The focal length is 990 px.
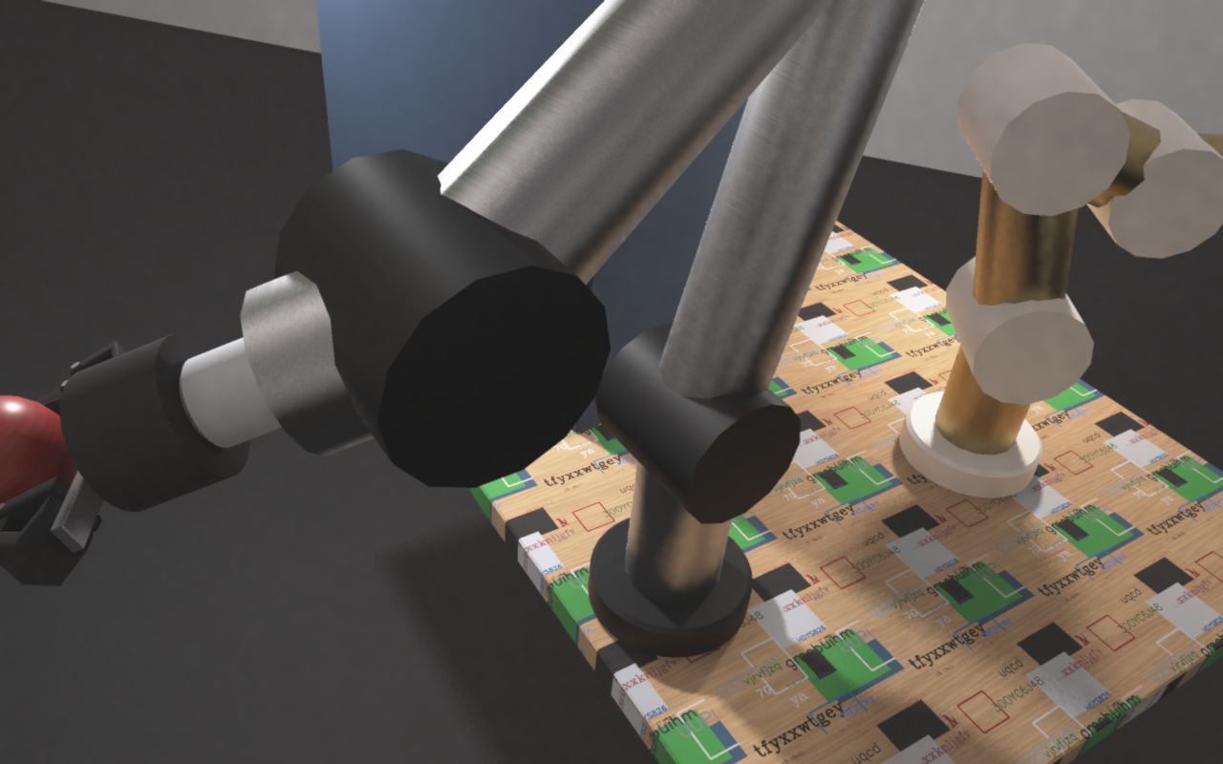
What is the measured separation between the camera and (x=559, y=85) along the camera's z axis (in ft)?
1.387

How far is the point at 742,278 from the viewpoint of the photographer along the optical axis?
63.5 cm

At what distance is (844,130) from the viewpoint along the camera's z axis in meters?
0.588

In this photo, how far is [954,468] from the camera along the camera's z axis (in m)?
0.965

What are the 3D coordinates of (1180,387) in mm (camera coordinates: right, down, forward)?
(1358, 13, 2352)

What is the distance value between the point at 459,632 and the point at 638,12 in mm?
1343

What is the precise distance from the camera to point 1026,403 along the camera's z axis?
91.7 cm

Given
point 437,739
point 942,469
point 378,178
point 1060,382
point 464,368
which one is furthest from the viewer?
point 437,739

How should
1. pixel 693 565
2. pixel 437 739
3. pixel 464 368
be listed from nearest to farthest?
pixel 464 368 → pixel 693 565 → pixel 437 739

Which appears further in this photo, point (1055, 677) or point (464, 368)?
point (1055, 677)

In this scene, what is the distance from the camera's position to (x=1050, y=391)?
2.978ft

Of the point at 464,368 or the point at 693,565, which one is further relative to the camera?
the point at 693,565

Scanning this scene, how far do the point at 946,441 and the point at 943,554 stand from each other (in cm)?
13.0

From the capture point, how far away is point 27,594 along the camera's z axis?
1.613 m

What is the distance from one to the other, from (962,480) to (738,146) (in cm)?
50.0

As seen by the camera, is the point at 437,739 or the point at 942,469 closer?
the point at 942,469

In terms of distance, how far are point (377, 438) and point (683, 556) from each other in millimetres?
419

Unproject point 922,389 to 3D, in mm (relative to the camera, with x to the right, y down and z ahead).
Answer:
(353, 8, 1120)

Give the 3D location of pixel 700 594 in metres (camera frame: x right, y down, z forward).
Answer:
(0.072, 0.172, 0.799)

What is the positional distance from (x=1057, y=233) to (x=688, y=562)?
419mm

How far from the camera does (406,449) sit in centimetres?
38.3

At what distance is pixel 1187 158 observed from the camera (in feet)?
2.704

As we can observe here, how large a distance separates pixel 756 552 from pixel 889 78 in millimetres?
458
